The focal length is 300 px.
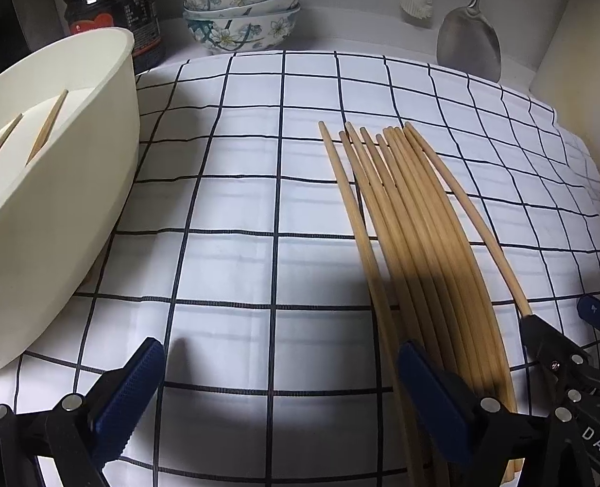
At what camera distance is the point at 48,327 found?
11.1cm

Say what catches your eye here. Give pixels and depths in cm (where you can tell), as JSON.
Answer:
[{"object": "checked cloth", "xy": [233, 249], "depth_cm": 14.6}, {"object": "cream utensil holder", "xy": [15, 235]}]

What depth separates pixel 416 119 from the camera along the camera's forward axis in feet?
0.725

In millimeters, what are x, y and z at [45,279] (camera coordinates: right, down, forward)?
(-104, 13, 88)

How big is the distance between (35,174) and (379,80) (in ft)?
0.837

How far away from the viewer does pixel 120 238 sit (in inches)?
5.66

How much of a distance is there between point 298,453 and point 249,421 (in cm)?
2.4

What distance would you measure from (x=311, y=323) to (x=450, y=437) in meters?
0.079

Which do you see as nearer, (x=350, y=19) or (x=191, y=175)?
(x=191, y=175)

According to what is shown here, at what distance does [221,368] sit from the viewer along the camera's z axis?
0.115 m

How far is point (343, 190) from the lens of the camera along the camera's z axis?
17.0 cm

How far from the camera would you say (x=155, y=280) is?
133 millimetres

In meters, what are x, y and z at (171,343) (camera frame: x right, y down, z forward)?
(-0.057, 0.044, 0.118)

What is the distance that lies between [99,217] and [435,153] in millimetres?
215

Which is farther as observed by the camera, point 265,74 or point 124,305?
point 265,74

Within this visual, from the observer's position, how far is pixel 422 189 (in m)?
0.175

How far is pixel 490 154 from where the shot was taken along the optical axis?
0.692 feet

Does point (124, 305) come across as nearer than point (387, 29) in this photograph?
Yes
